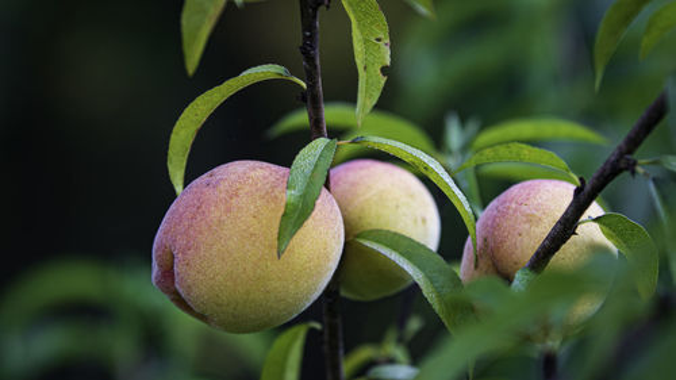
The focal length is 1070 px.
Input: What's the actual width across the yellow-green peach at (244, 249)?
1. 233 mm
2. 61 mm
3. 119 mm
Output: 2.
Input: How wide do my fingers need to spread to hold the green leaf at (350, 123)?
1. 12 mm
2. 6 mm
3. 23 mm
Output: 3.
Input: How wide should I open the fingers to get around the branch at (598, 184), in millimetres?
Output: 7 mm.
